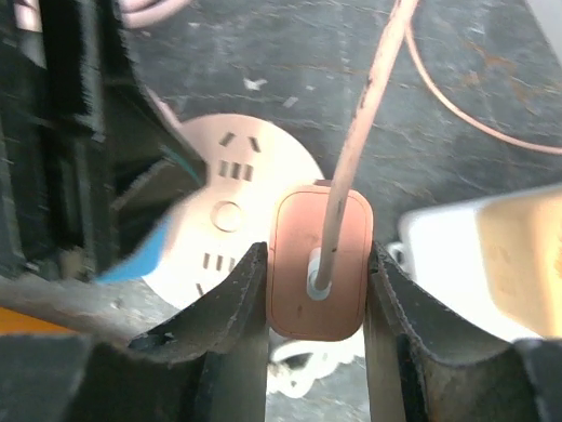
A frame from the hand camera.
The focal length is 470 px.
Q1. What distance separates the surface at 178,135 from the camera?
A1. 0.193 m

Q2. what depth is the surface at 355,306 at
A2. 0.127 m

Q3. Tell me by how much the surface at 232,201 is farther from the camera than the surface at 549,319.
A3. 0.065 m

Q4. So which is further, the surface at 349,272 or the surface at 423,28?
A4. the surface at 423,28

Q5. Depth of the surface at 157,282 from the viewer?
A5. 0.231 m

